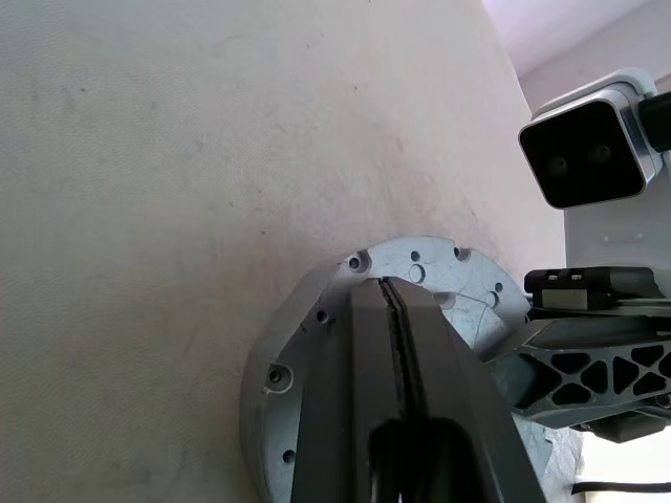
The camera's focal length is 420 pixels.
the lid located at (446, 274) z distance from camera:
133 millimeters
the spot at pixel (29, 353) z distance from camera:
84 millimeters
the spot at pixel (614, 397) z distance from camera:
115 millimeters
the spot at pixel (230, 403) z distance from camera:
112 millimeters
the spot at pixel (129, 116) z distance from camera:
115 millimeters
